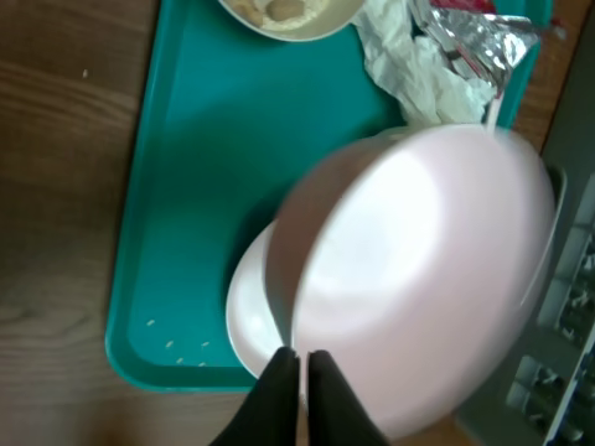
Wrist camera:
<question>Is the teal tray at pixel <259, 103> still farther away than 50 centimetres along the line the tool tip is pointing? Answer in JSON.</question>
<answer>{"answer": false}</answer>
<question>What planar move lines the claw up with the teal tray, no forward motion? Answer in cm. Answer in JSON. Count right and down as positive.</question>
<answer>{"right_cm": -3.2, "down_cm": -2.2}</answer>
<question>Find: distance between gripper tips and the white bowl at pixel <300, 32>. Answer in cm. Answer in JSON.</question>
<answer>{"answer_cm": 23.4}</answer>
